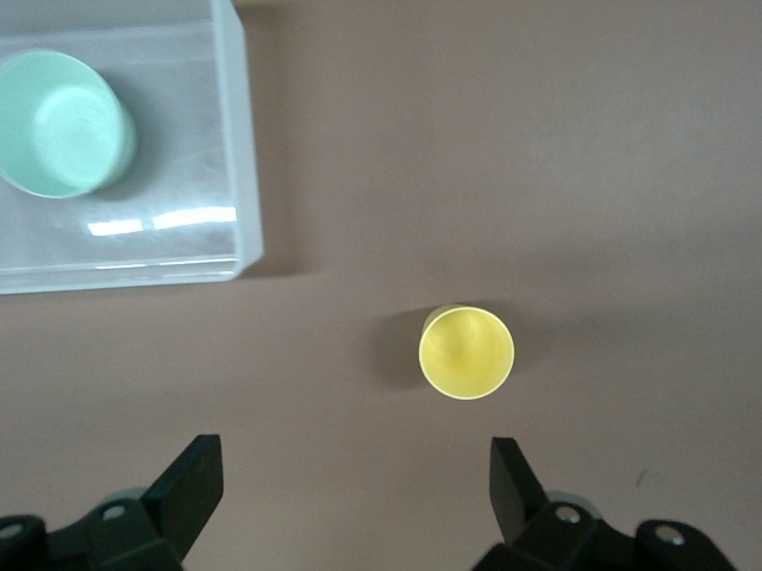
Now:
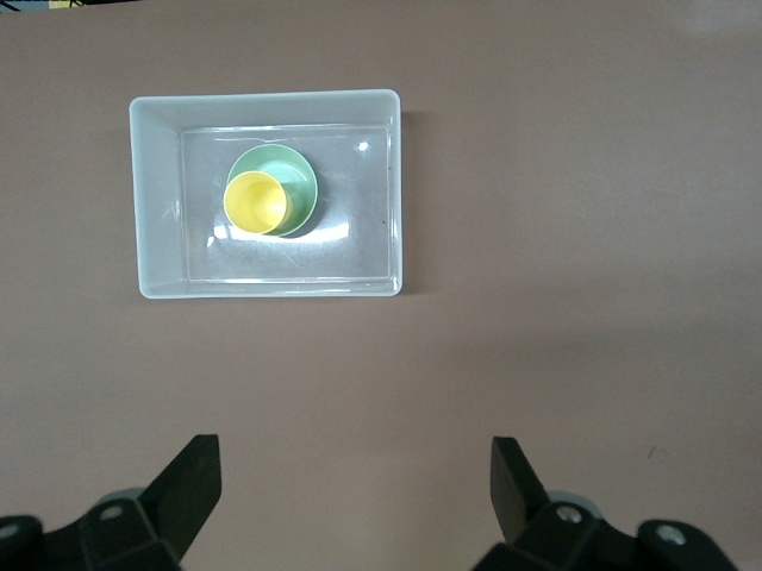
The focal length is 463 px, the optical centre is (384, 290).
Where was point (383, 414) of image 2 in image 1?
[262, 448]
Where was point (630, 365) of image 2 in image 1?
[607, 360]
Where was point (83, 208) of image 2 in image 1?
out of view
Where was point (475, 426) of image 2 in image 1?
[393, 457]
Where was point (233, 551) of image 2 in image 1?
out of view
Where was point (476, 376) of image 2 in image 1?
[389, 387]
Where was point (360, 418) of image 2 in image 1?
[229, 454]
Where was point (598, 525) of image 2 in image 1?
on the gripper
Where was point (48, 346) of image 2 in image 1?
out of view
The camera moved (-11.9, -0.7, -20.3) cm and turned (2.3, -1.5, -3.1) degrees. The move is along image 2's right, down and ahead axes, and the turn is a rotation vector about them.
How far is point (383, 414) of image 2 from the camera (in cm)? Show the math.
Match in image 1: (262, 448)
Lens distortion: small
With the camera's turn undone = (262, 448) rotated by (-2.3, 1.5, 3.1) degrees = (264, 461)
Disparity in x = 264 - 383 = -119 px
Pixels from centre = 264 - 384 = -120 px
Depth = (focal length * move right - pixels from centre * move ahead) / disparity = (463 * (-11.9) - (-120) * (-20.3)) / (-119) = (-5509.7 - 2436) / (-119) = -7945.7 / (-119) = 66.8 cm
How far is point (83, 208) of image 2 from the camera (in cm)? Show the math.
Match in image 1: out of view, so can't triangulate
Estimated depth: about 65.3 cm
